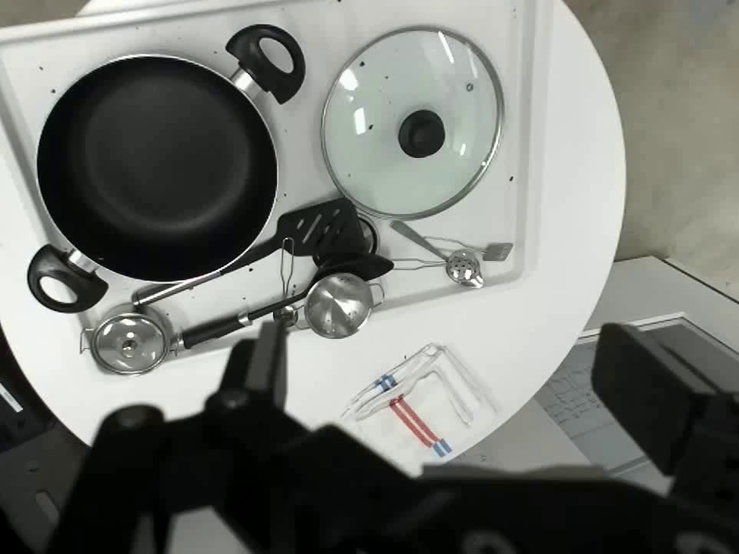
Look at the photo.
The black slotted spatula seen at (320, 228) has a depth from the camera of 75.7 cm.
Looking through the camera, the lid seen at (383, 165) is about 76.5 cm away.
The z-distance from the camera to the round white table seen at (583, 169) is 85.8 cm.
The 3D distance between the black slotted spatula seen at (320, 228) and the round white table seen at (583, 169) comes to 40.4 cm.
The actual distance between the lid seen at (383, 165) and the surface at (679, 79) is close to 146.8 cm.
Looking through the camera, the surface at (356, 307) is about 79.7 cm away.
